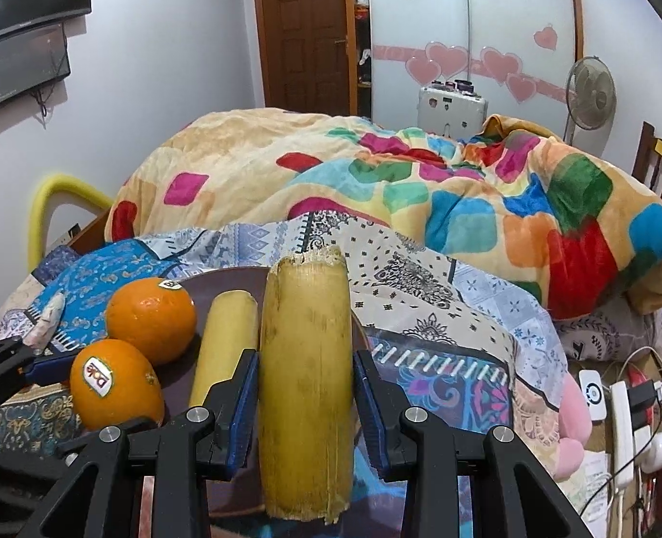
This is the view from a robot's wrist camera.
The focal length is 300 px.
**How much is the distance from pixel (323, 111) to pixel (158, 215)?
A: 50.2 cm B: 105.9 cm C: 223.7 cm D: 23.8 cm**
C

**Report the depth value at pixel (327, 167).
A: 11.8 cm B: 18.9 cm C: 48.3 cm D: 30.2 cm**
C

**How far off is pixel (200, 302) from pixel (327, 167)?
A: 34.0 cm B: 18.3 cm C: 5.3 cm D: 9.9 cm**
A

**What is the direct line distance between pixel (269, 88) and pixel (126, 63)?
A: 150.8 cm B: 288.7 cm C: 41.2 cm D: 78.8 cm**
A

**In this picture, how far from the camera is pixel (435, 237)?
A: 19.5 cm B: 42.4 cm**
B

